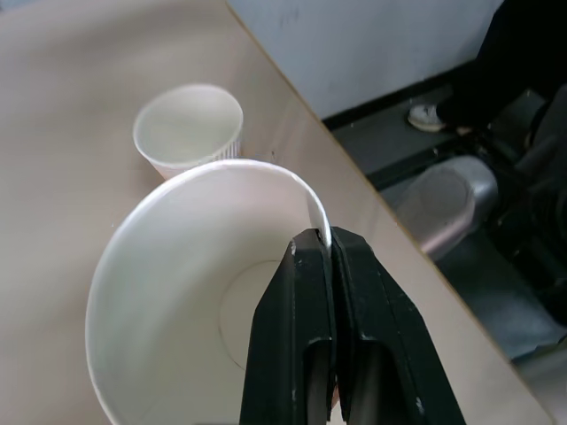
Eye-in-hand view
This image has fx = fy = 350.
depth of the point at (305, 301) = 0.06 meters
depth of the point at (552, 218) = 0.32 meters
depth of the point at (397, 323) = 0.06 meters
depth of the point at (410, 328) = 0.06 meters
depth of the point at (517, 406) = 0.21 meters
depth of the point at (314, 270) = 0.07 meters
